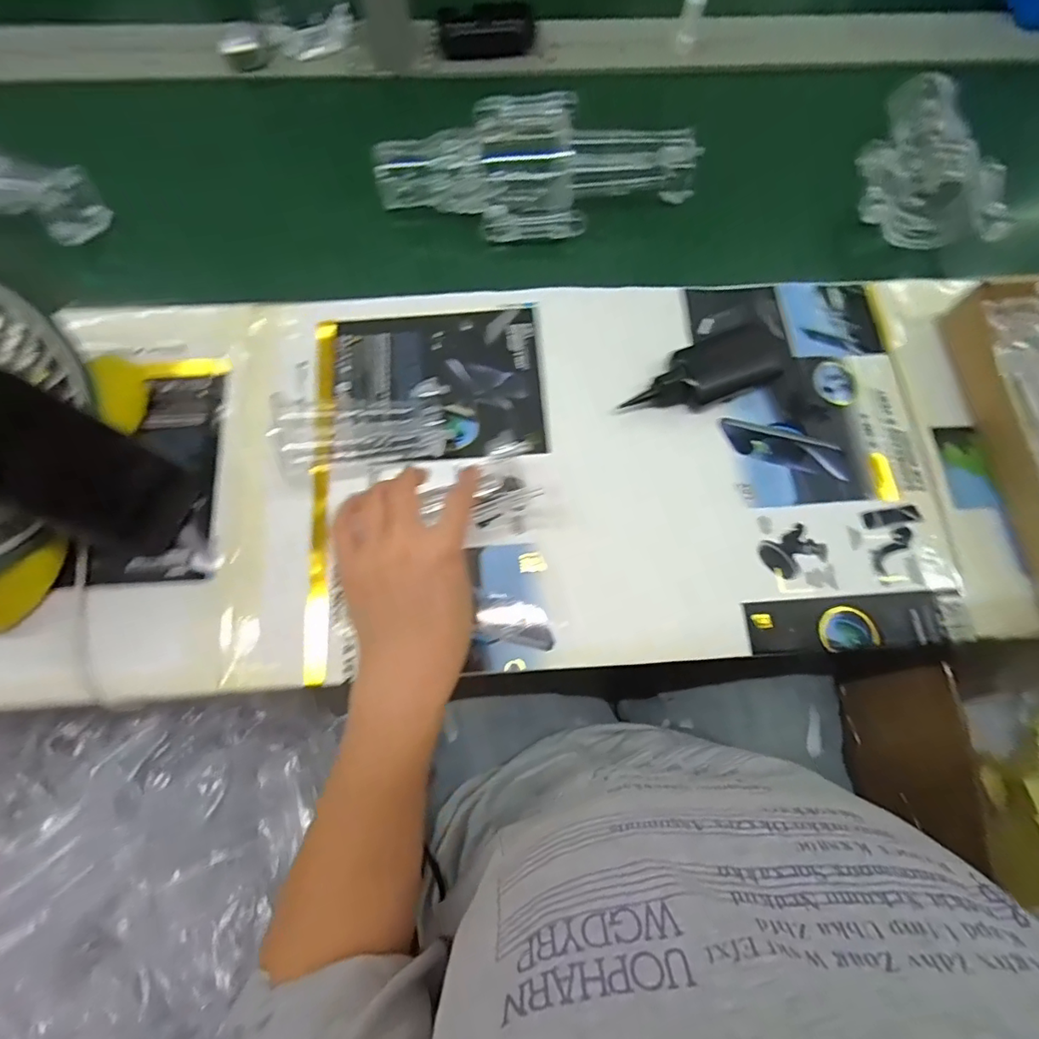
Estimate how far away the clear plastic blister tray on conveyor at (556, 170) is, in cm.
50.5
